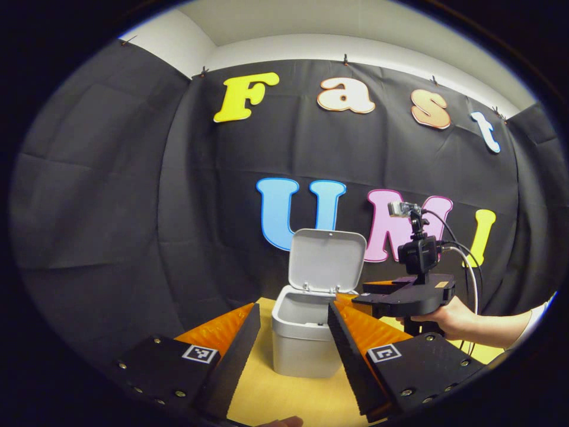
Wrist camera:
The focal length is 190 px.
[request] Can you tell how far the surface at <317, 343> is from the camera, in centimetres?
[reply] About 29.9 cm from the camera.
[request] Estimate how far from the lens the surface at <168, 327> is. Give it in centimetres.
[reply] I'd say 65.9 cm.
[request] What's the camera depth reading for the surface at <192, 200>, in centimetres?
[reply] I'd estimate 77.7 cm.
